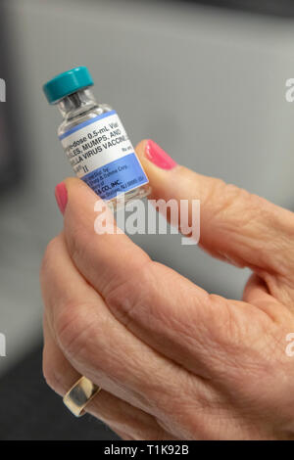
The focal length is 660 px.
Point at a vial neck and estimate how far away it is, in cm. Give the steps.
Pixel: (76, 104)
Endpoints: (60, 111), (93, 96)
Apparent size = √((93 − 60)² + (111 − 96)²) = 36 px
Real size ≈ 1.0 cm
Depth = focal length × real size ÷ apparent size = 660 × 1.0 ÷ 36 = 18.3 cm
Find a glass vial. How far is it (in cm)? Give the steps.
Pixel: (96, 140)
Endpoints: (59, 74), (129, 200)
Apparent size = √((129 − 59)² + (200 − 74)²) = 144 px
Real size ≈ 3.9 cm
Depth = focal length × real size ÷ apparent size = 660 × 3.9 ÷ 144 = 17.9 cm
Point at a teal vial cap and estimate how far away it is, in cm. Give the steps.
Pixel: (67, 83)
Endpoints: (45, 94), (89, 72)
Apparent size = √((89 − 45)² + (94 − 72)²) = 49 px
Real size ≈ 1.3 cm
Depth = focal length × real size ÷ apparent size = 660 × 1.3 ÷ 49 = 17.5 cm
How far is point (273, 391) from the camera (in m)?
0.168
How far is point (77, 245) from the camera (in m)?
0.174
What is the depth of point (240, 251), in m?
0.184
